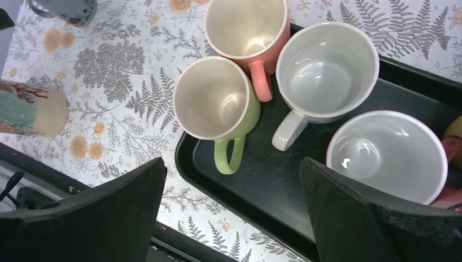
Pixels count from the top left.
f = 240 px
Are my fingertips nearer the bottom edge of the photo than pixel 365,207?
no
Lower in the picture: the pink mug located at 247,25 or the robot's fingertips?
the robot's fingertips
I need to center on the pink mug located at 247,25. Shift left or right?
right
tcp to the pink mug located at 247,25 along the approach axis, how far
20.8 centimeters
